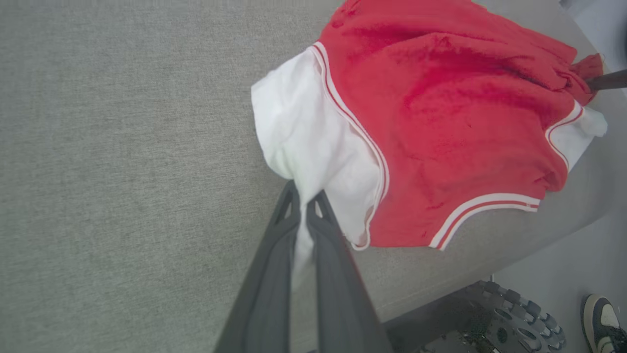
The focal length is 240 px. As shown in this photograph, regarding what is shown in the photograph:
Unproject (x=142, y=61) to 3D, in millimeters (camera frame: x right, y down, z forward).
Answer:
(-137, -92, 185)

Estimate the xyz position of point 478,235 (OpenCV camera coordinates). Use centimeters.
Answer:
(16.4, 5.8, 23.8)

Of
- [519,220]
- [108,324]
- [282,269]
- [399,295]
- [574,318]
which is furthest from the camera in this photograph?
[574,318]

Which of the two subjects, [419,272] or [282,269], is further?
[419,272]

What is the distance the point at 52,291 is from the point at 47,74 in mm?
155

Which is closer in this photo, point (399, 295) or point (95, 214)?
point (95, 214)

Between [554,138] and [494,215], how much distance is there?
0.142 m

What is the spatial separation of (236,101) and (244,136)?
0.031 meters

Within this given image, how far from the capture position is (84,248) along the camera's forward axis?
150 millimetres

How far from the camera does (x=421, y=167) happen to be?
0.715 ft

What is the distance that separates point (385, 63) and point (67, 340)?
309 mm

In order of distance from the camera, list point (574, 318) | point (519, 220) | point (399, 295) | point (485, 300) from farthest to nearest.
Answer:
point (574, 318), point (485, 300), point (519, 220), point (399, 295)

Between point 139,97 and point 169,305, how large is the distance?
0.151 meters

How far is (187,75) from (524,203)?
34.6 centimetres

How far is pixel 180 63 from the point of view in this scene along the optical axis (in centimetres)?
19.2

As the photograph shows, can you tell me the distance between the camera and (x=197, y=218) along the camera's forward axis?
0.170 m

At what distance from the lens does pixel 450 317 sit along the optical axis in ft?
1.410

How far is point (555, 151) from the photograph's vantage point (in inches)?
10.54

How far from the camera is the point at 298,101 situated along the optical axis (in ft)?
0.479

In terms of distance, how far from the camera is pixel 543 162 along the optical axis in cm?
24.9

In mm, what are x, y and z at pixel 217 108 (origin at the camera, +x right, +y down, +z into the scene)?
(-76, -54, 189)

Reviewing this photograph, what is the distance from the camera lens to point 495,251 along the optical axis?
0.251 meters

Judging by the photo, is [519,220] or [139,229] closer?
[139,229]
